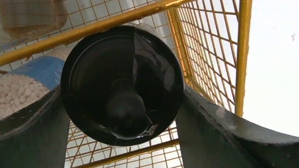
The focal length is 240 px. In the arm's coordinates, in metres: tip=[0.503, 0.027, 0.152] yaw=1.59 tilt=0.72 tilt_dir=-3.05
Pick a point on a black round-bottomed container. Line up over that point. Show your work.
Black round-bottomed container: at (122, 85)
Going straight down, the gripper lands at: (123, 85)
Error right in the image ≈ 0.002 m
Error up in the image ≈ 0.011 m
Image right, in the arm's axes = (cos(yaw), sin(yaw)) = (cos(1.59), sin(1.59)) = (-0.019, 1.000)
Image up, in the arm's axes = (-sin(yaw), cos(yaw)) = (-1.000, -0.019)
Move = error right × image right + error up × image up = 0.002 × (-0.019, 1.000) + 0.011 × (-1.000, -0.019) = (-0.011, 0.002) m
Target = tip + move = (0.503, 0.027) + (-0.011, 0.002) = (0.492, 0.029) m
Distance to move = √((-0.011)² + 0.002²) = 0.011 m
Lined up before the move (within 0.02 m)? 0.011 < 0.02, so yes
